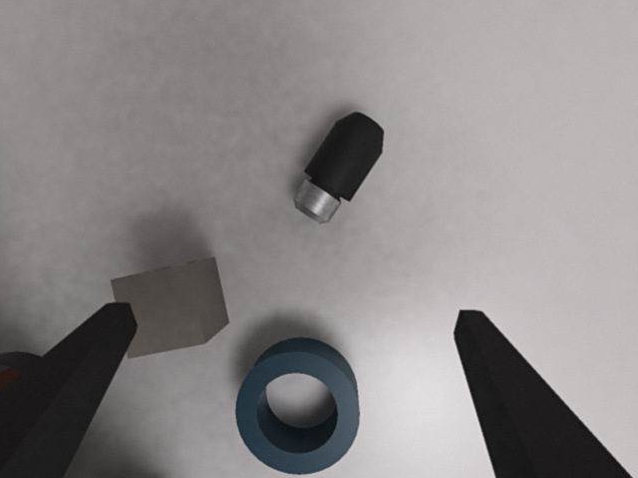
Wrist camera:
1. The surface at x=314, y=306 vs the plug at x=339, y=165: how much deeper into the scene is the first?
approximately 0.025 m
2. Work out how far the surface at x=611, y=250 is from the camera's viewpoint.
approximately 0.159 m
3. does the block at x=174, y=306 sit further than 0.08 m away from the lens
yes
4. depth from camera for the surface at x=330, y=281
approximately 0.167 m
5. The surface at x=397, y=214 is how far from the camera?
approximately 0.164 m
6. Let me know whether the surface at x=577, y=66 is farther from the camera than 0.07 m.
yes
